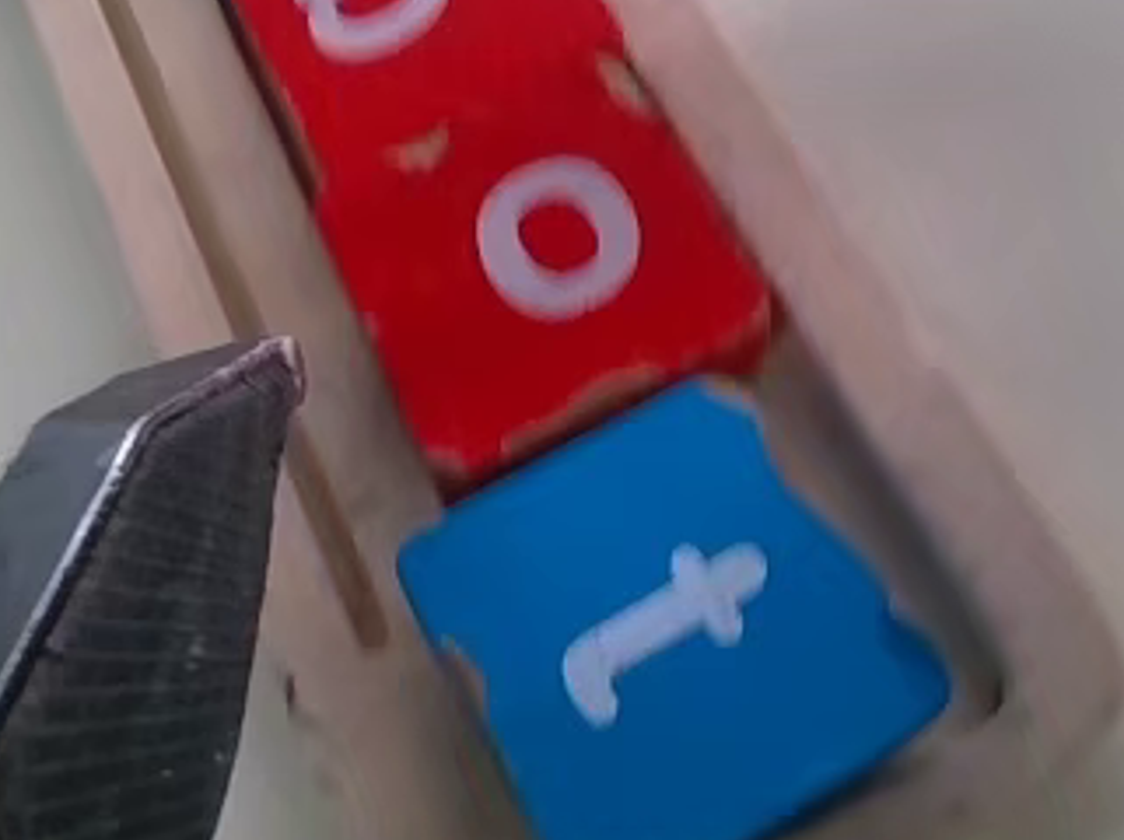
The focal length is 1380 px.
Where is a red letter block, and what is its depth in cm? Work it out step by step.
Location: (547, 267)
Opposite edges: (374, 341), (706, 191)
Size in pixels = √((706 − 374)² + (341 − 191)²) = 364 px
Actual size ≈ 3.1 cm
Depth = focal length × actual size / size in pixels = 1380 × 3.1 / 364 = 11.8 cm
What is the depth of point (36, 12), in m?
0.14
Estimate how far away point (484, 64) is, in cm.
12.6
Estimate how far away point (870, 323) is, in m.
0.12
